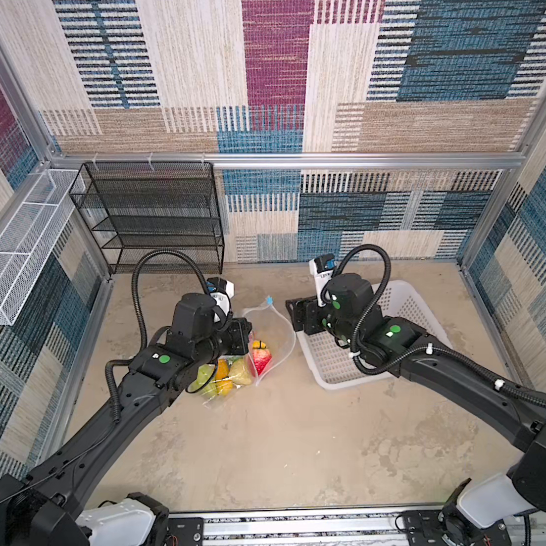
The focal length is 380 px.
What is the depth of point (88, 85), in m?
0.825
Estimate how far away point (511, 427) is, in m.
0.457
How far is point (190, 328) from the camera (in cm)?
57.2
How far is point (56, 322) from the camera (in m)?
0.991
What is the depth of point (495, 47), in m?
0.782
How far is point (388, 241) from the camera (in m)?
1.211
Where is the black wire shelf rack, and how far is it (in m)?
(124, 206), 1.084 m
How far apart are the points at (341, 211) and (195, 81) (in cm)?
52.0
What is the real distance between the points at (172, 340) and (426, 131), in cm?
79.8
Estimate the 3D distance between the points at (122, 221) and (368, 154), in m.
0.725
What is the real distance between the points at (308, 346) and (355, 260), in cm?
46.6
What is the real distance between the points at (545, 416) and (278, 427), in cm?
57.9
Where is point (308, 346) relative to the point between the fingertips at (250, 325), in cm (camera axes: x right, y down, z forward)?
13.5, 5.8, 13.3
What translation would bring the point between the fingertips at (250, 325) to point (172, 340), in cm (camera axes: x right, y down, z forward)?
-11.0, 1.0, -19.9
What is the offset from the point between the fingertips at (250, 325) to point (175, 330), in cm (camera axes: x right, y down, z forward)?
-10.3, -0.6, -20.4
